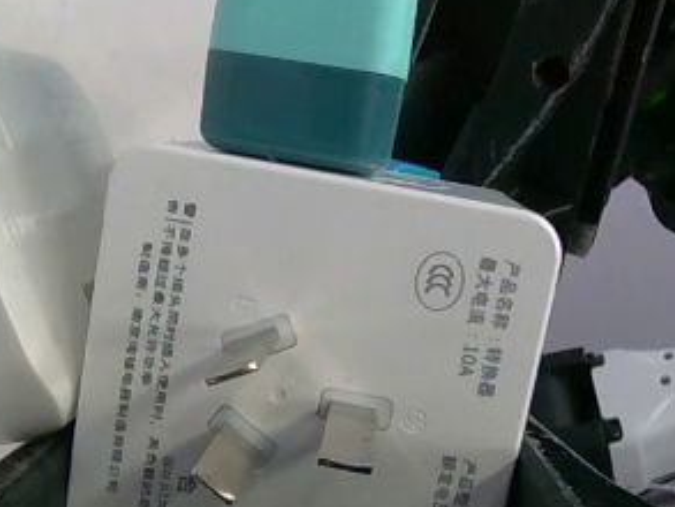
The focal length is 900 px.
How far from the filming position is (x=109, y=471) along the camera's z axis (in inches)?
4.74

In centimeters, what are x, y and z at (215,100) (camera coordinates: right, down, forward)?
(-1.6, -2.0, 12.0)

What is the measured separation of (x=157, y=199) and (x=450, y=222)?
0.038 m

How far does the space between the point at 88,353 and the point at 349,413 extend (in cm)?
3.5

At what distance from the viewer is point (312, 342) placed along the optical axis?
11.7cm

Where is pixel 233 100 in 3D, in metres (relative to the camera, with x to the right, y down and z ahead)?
(-0.014, -0.020, 0.119)

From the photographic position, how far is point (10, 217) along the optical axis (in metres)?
0.120

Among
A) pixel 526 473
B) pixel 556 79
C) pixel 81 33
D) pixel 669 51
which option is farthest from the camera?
pixel 81 33

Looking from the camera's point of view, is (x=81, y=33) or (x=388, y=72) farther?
(x=81, y=33)

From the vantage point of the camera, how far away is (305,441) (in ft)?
0.388

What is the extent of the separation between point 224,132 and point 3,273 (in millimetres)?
34

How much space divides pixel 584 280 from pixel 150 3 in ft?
1.479

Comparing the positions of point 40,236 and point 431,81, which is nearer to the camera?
point 40,236

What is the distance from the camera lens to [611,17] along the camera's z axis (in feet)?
0.674

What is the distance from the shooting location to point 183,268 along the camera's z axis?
117 mm

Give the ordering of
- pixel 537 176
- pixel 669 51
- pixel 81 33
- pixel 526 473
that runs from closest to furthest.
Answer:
pixel 526 473 < pixel 537 176 < pixel 669 51 < pixel 81 33

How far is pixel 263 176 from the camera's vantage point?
0.380 feet

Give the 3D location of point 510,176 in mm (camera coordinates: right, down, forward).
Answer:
(42, -19, 216)

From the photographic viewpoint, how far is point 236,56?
4.65 inches

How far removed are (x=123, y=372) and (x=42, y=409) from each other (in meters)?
0.011

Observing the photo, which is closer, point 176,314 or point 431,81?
point 176,314

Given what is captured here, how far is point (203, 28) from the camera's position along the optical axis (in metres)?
0.599

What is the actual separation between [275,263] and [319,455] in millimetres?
26
